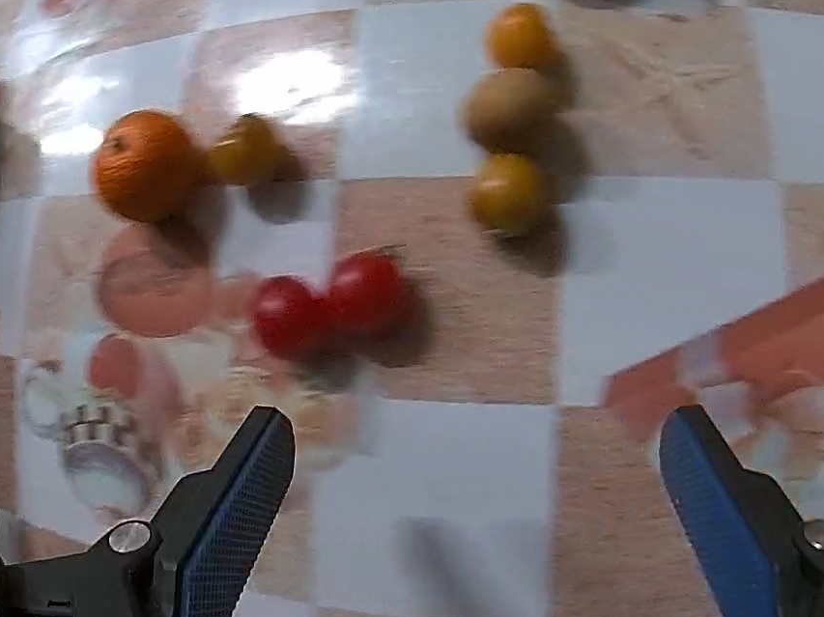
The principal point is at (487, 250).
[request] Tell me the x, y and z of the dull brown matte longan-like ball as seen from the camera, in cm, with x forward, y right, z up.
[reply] (14.9, 0.9, 3.9)
